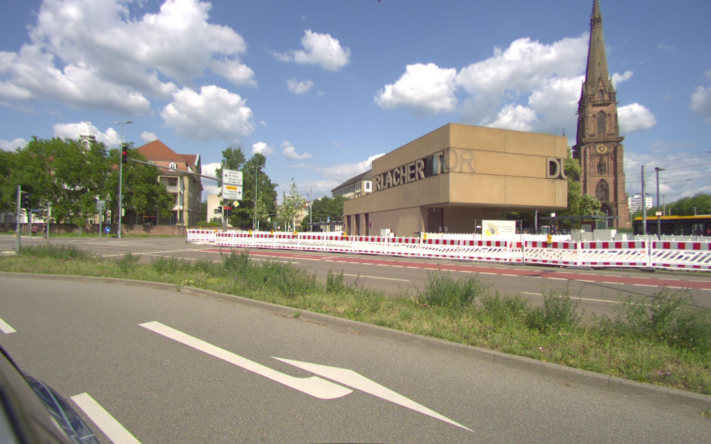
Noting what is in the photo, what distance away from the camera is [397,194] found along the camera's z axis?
28.8 meters

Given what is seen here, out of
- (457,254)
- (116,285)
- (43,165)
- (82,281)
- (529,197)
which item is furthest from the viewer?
(43,165)

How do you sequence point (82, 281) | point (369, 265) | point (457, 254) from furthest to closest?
point (457, 254), point (369, 265), point (82, 281)

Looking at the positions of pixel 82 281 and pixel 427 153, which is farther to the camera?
pixel 427 153

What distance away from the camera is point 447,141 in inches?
873

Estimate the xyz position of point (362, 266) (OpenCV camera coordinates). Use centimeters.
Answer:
(49, 176, 1452)

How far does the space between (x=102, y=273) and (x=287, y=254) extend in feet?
36.9

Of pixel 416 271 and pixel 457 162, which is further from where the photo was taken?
pixel 457 162

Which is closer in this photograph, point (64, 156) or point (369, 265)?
point (369, 265)

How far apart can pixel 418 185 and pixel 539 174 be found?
7720 mm

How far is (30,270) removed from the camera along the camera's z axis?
11.4 m

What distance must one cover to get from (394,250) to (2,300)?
64.0 feet

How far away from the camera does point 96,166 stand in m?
73.1

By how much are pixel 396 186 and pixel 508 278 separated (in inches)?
717

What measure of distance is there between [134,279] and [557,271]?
44.2ft

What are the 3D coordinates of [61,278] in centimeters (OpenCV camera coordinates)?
(-784, 154, 1004)

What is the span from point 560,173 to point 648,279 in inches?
612

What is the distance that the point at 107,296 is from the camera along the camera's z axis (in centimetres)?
751

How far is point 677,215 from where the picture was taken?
31448 millimetres

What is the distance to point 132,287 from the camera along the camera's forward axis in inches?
340

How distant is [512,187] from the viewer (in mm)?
23308

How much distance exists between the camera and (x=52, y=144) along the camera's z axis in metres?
73.0

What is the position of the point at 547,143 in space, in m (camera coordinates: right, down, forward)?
(13.02, -4.96, 24.29)
